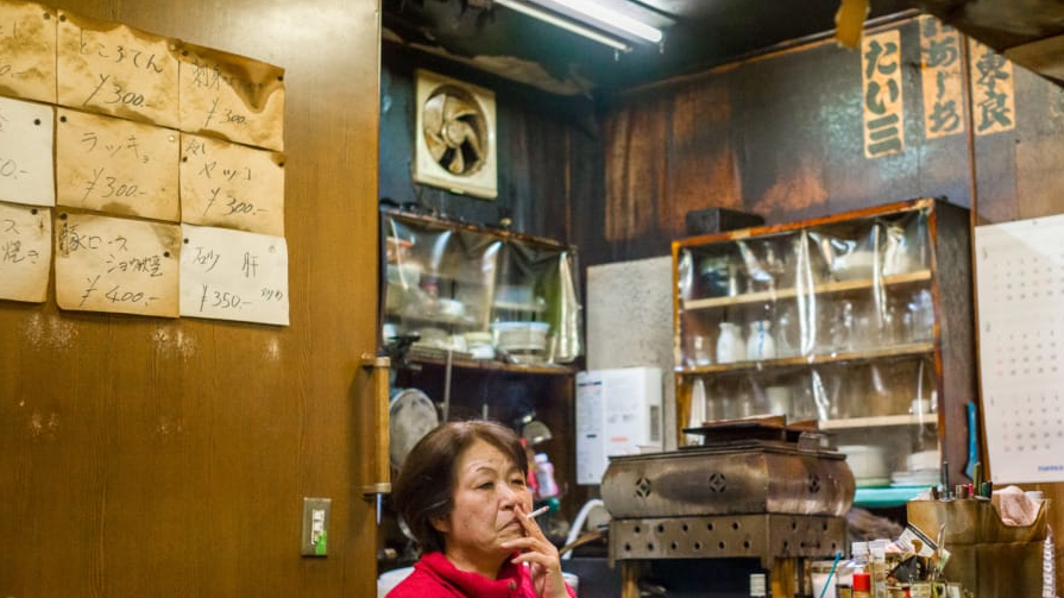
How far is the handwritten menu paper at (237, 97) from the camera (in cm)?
354.1
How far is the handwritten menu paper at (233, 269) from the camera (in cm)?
346.1
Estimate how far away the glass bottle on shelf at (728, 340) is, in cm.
598.8
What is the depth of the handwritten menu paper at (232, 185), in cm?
348.2
